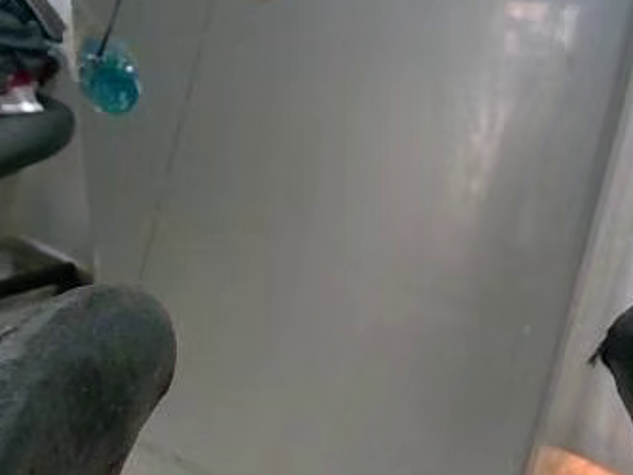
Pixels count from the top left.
Operator: Checking: how far is the spot at pixel (38, 468) from my camera right now? Report lengths in inches. Just the number.
Robot: 2.6
Operator: Checking: how far is the spot at pixel (495, 263) from my camera right now? Report lengths in inches. Just the number.
Robot: 20.3
Operator: Checking: how far is the spot at pixel (556, 185) from my camera right now? Report lengths in inches. Just the number.
Robot: 18.8
Operator: Checking: how far is the spot at pixel (550, 80) from my camera right now? Report lengths in inches. Just the number.
Robot: 18.0
Operator: Checking: how far is the spot at pixel (383, 101) from my camera right now? Report lengths in inches. Just the number.
Robot: 20.1
Operator: Checking: how far is the spot at pixel (310, 190) from my camera right now? Report lengths in inches. Just the number.
Robot: 22.2
